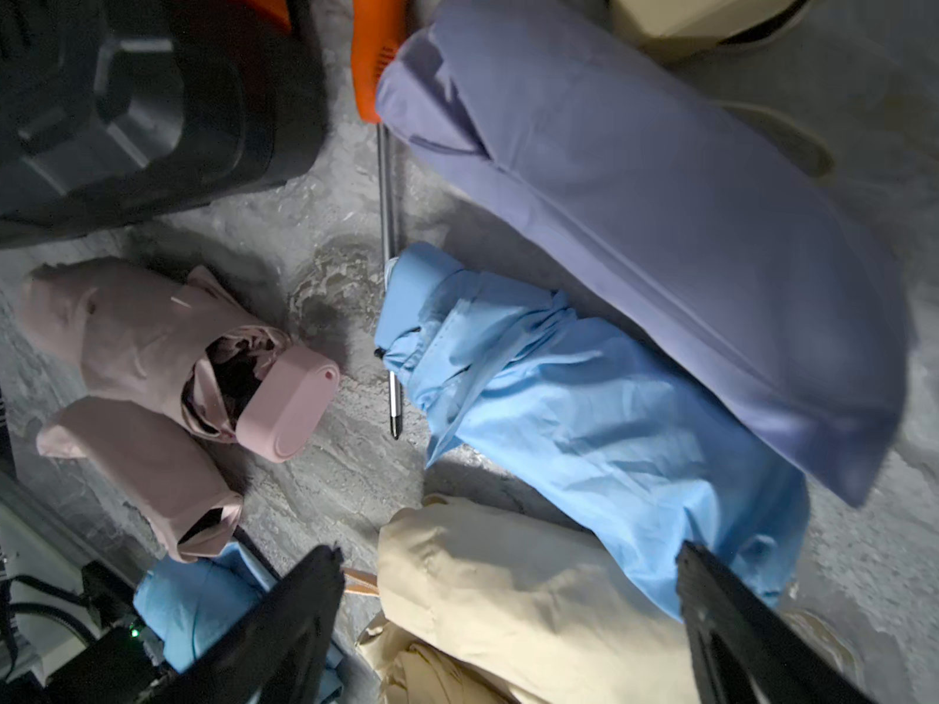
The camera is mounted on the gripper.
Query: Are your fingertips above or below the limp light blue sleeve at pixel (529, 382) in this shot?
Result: Below
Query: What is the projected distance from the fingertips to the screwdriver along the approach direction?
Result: 5.1 inches
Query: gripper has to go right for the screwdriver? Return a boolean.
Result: False
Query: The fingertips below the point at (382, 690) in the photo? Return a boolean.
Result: False
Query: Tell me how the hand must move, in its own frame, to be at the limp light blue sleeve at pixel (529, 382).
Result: Right by 0.2 inches, then up by 0.6 inches, then forward by 2.1 inches
